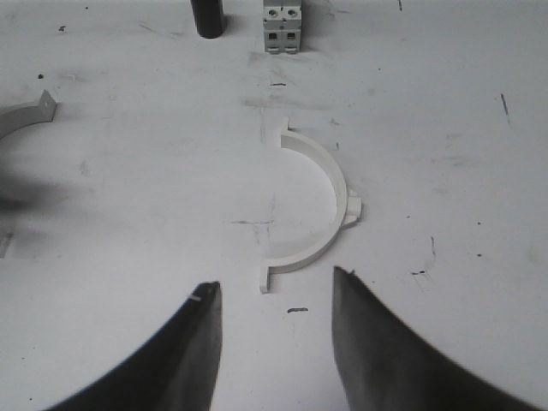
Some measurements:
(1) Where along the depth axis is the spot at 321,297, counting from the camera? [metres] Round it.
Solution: 0.32 metres
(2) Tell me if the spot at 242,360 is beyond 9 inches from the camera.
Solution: yes
